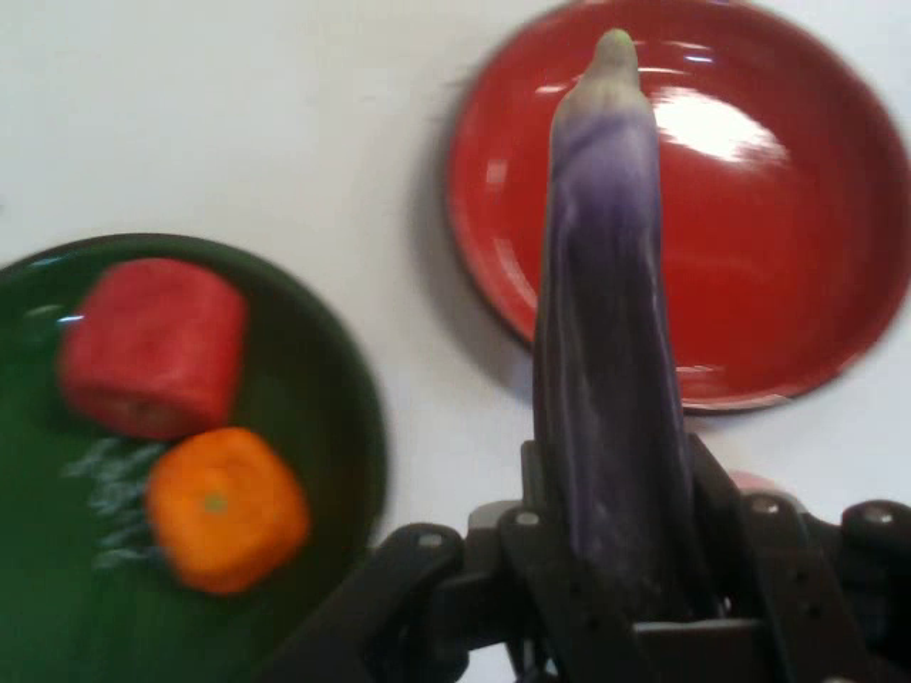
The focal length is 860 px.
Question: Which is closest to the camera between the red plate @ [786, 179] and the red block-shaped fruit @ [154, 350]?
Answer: the red block-shaped fruit

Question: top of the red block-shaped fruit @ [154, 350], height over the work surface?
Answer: approximately 6 cm

